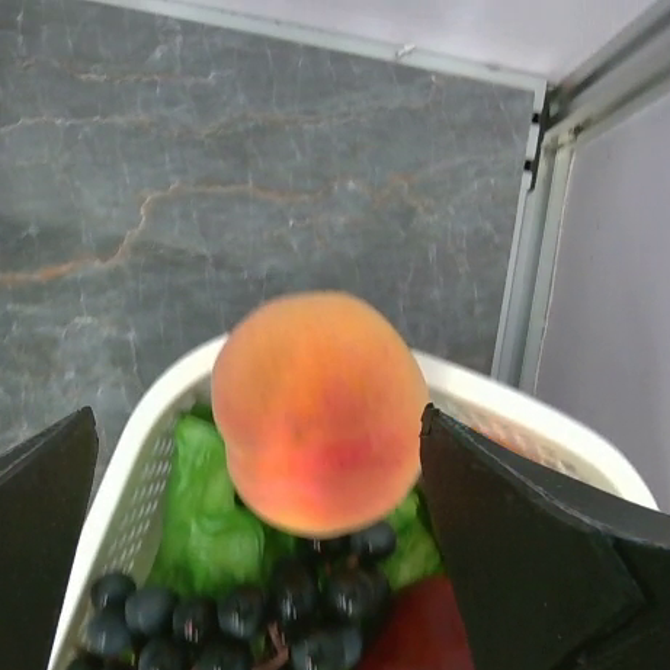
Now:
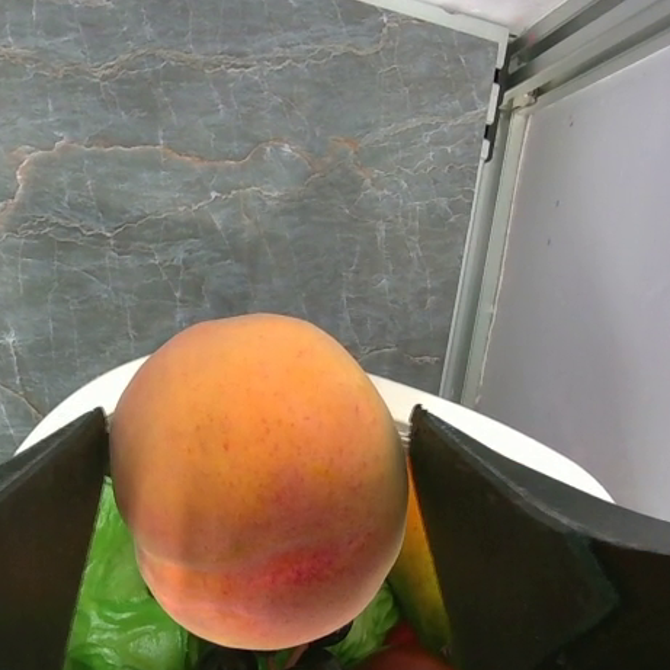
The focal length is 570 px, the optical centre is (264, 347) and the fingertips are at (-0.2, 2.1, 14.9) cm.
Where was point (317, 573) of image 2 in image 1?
[356, 462]
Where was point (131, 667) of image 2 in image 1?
[220, 569]
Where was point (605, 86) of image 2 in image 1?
[637, 122]
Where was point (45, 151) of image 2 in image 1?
[162, 192]
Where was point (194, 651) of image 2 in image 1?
[269, 556]
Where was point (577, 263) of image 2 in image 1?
[614, 276]
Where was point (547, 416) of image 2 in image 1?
[588, 413]
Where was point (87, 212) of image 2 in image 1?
[193, 238]
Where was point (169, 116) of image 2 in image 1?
[257, 163]
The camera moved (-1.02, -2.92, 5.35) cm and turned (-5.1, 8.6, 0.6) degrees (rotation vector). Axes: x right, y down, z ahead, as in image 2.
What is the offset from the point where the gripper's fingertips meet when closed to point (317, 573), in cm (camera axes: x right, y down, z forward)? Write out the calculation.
In image 1: (356, 462)
Lens distortion: small
Without the rotation = (356, 462) rotated by (5.1, -8.6, -0.6) degrees = (270, 408)
Shift in y = 408 - 573 = -165 px
Pixels from centre = 408 - 347 = 61 px
Depth = (focal length * move down - pixels from centre * move ahead) / shift = (570 * (-2.92) - 61 * 5.35) / (-165) = (-1664.4 - 326.35) / (-165) = -1990.75 / (-165) = 12.1 cm
Right of the camera = (x - centre x) * depth / focal length = (317 - 264) * 12.1 / 570 = 1.1 cm
Down from the camera = (y - centre y) * depth / focal length = (573 - 347) * 12.1 / 570 = 4.8 cm
Offset = (right, down, depth) - fingertips = (1.1, 4.8, 12.1) - (-0.2, 2.1, 14.9) = (1.3, 2.7, -2.8) cm
Is that point where the fingertips would close? maybe
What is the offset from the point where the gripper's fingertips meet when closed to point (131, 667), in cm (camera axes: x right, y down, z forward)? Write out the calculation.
In image 1: (220, 569)
Lens distortion: small
Without the rotation = (220, 569) rotated by (5.1, -8.6, -0.6) degrees = (137, 517)
Shift in y = 517 - 667 = -150 px
Pixels from centre = 517 - 347 = 170 px
Depth = (focal length * move down - pixels from centre * move ahead) / shift = (570 * (-2.92) - 170 * 5.35) / (-150) = (-1664.4 - 909.5) / (-150) = -2573.9 / (-150) = 17.2 cm
Right of the camera = (x - centre x) * depth / focal length = (131 - 264) * 17.2 / 570 = -4.0 cm
Down from the camera = (y - centre y) * depth / focal length = (667 - 347) * 17.2 / 570 = 9.7 cm
Offset = (right, down, depth) - fingertips = (-4.0, 9.7, 17.2) - (-0.2, 2.1, 14.9) = (-3.8, 7.6, 2.3) cm
Is that point where the fingertips would close? no
